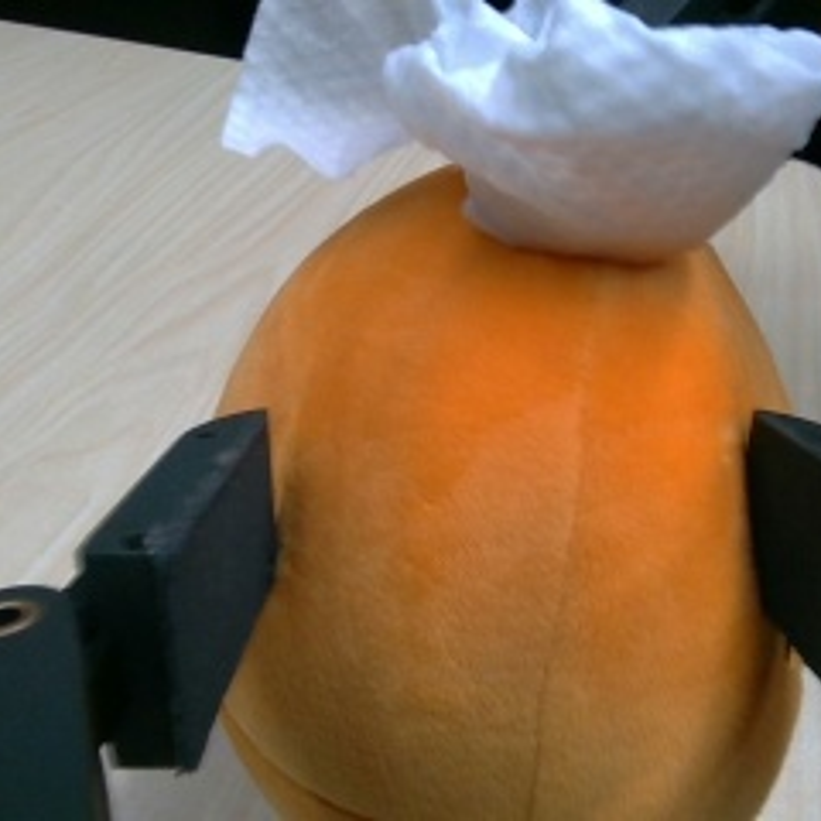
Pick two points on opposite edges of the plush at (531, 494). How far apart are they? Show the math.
Real size ~ 5.7 cm
Edges: (279, 497), (744, 492)
Apparent size = sqrt((744 - 279)**2 + (497 - 492)**2) = 465 px
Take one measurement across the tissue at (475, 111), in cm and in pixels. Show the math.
Real size ~ 8.2 cm
Edges: (239, 76), (784, 157)
Apparent size = sqrt((784 - 239)**2 + (157 - 76)**2) = 551 px
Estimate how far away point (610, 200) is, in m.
0.085
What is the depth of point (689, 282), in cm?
9.7
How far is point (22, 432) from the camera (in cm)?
22.9
